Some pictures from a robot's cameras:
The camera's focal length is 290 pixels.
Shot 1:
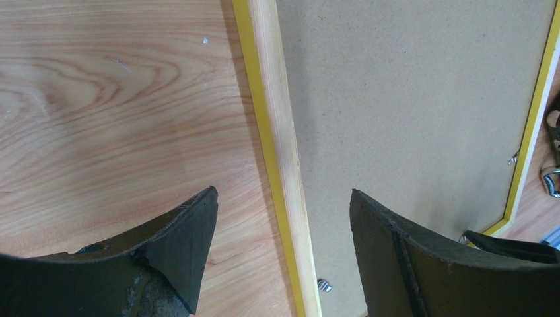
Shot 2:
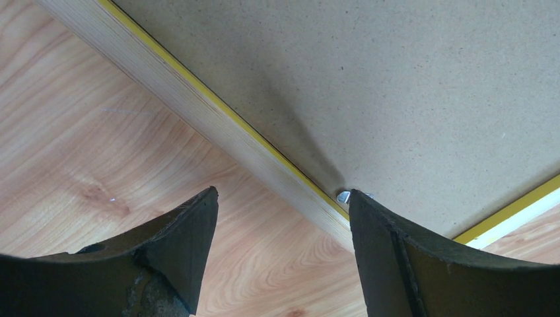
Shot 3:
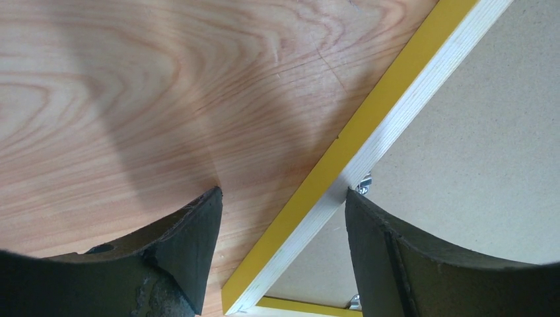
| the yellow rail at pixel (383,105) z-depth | 5.2 in. |
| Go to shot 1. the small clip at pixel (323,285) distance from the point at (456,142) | 7.3 in. |
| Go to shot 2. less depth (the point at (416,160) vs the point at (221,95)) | The point at (221,95). |
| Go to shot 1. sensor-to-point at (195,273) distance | 4.5 in. |
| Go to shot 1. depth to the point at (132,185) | 6.0 in. |
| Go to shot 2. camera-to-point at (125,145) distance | 5.5 in. |
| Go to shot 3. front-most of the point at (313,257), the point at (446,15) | The point at (446,15). |
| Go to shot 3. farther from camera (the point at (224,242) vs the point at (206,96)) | The point at (224,242). |
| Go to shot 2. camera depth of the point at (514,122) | 6.2 in. |
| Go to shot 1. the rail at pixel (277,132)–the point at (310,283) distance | 5.3 in. |
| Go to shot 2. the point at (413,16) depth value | 4.9 in. |
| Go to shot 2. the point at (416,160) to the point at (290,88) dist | 3.4 in. |
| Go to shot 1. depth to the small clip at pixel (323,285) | 9.9 in. |
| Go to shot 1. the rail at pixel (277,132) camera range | 6.7 in. |
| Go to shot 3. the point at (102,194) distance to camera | 5.3 in. |
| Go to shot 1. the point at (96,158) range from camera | 5.5 in. |
